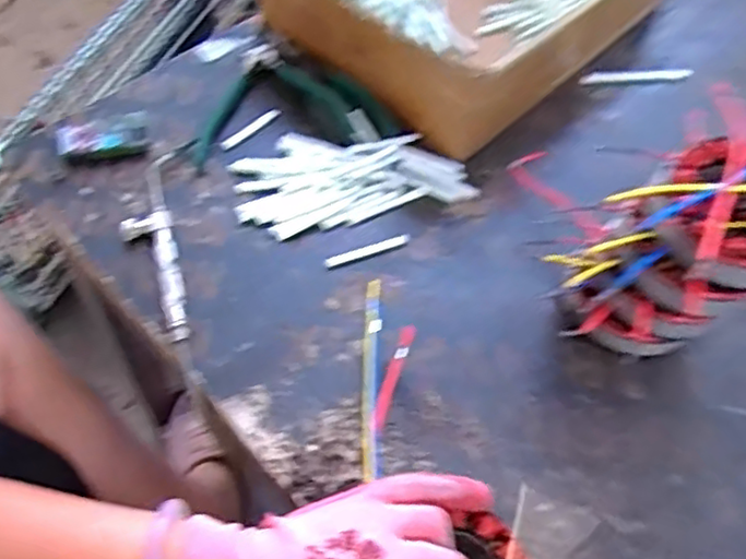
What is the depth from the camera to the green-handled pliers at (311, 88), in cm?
58.3
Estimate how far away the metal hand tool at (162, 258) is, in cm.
50.8
